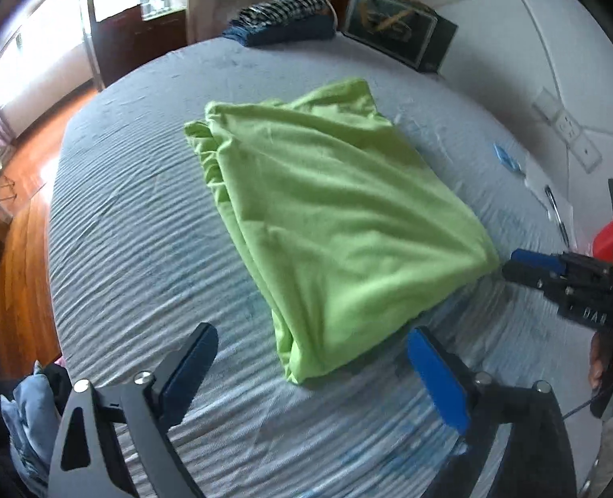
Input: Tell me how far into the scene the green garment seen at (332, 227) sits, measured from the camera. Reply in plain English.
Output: The green garment seen at (332, 227) is at a depth of 16.9 centimetres.
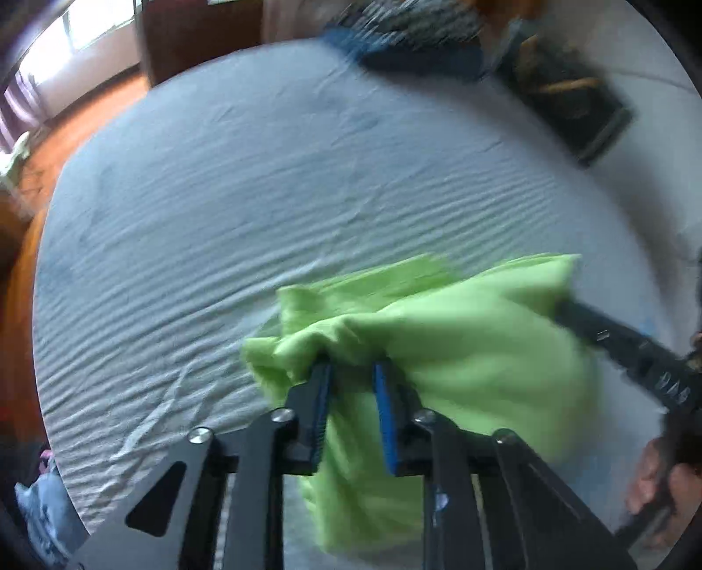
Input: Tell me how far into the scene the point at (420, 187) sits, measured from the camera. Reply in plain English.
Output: The point at (420, 187) is at a depth of 19.5 centimetres.
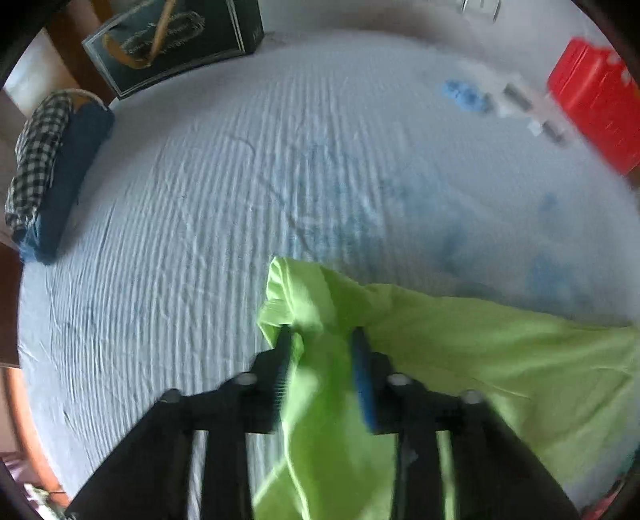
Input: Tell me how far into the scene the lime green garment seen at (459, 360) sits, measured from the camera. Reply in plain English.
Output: The lime green garment seen at (459, 360) is at a depth of 13.5 centimetres.
